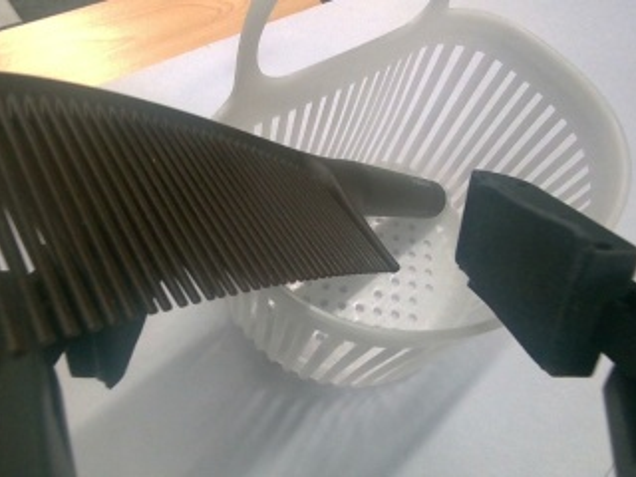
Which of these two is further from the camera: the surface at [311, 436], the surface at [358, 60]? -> The surface at [311, 436].
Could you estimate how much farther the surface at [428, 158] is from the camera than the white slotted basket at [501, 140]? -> 0.034 metres.
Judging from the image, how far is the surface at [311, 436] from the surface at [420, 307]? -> 0.076 metres.
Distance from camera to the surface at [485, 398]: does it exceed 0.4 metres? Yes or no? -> No.
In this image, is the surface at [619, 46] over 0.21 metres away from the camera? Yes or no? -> Yes.
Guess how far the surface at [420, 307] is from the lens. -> 0.204 metres.
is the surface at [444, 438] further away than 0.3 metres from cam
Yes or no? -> No.
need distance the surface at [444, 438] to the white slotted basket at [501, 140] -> 0.125 metres.
